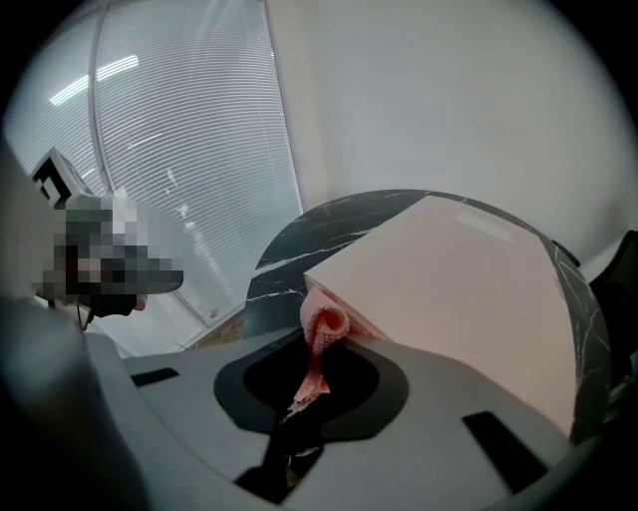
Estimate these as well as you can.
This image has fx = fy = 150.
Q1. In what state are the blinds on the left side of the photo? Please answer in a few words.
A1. Lowered

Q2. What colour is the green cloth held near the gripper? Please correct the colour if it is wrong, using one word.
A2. Pink

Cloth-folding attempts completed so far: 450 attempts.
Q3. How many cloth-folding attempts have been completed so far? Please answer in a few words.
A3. 450 attempts

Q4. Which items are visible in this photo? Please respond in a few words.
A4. Table, pale board, cloth, window blinds, gripper

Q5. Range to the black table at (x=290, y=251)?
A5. The black table at (x=290, y=251) sits about 28.7 cm away.

